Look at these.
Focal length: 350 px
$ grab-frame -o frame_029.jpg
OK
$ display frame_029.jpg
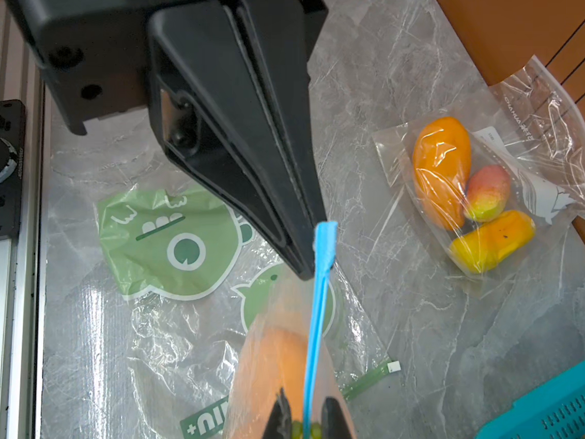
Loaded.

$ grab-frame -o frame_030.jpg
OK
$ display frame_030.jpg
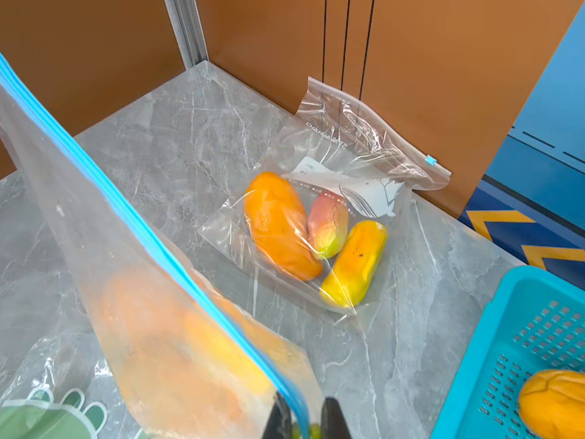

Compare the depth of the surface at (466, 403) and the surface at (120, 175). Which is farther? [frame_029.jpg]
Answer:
the surface at (120, 175)
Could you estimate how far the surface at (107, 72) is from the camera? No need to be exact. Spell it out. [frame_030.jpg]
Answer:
sixty-six centimetres
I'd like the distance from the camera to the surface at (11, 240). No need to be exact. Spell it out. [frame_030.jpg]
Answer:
fifty-two centimetres
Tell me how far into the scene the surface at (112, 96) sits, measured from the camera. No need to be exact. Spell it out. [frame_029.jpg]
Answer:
twelve centimetres
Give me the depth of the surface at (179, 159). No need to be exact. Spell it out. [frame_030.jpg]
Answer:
fifty-nine centimetres
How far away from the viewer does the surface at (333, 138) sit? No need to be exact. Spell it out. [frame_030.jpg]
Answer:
fifty-six centimetres
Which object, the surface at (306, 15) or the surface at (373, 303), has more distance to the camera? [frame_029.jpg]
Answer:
the surface at (373, 303)
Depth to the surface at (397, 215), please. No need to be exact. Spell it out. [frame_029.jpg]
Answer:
forty-eight centimetres
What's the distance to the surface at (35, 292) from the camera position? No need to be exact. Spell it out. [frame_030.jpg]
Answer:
forty-seven centimetres
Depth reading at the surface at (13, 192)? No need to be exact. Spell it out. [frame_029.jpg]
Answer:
forty-five centimetres
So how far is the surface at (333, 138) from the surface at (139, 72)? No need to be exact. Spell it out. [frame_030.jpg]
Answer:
forty-two centimetres
